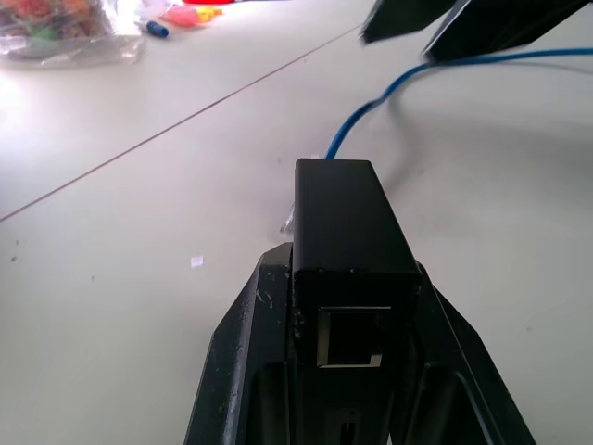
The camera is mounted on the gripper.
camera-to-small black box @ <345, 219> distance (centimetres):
7.3
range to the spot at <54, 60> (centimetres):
36.4
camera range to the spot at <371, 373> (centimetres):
6.7
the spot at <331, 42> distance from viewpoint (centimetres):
37.4
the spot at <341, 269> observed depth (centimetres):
6.1
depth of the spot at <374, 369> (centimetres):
6.6
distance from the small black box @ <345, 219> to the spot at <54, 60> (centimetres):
41.9
